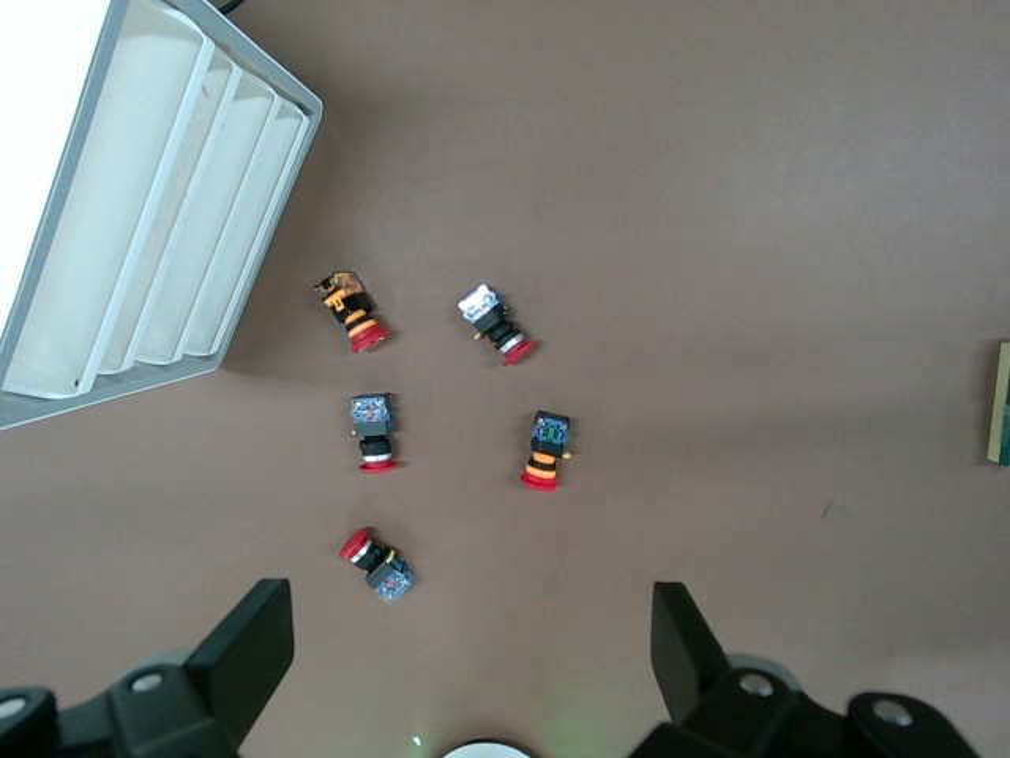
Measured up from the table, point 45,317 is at 0.258m.
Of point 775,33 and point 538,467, point 538,467 is higher.
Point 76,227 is 0.261m above the table.
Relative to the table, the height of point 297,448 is 0.000m.
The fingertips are 0.465m off the table.
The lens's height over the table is 0.617m.
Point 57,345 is 0.243m above the table.
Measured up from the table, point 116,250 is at 0.223m.
